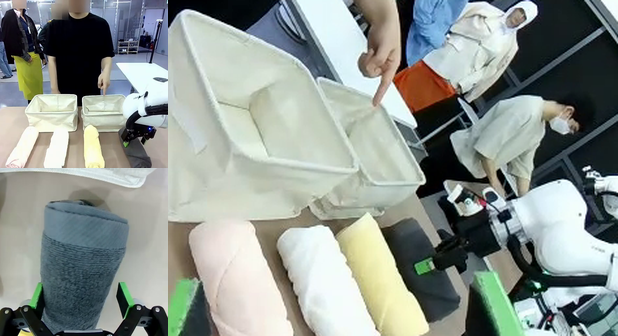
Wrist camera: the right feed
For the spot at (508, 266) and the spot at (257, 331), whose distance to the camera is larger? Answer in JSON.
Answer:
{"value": "spot at (508, 266)"}
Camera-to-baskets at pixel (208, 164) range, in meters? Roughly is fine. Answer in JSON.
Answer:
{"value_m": 0.47}
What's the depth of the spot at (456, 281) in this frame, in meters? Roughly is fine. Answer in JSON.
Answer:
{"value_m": 1.20}
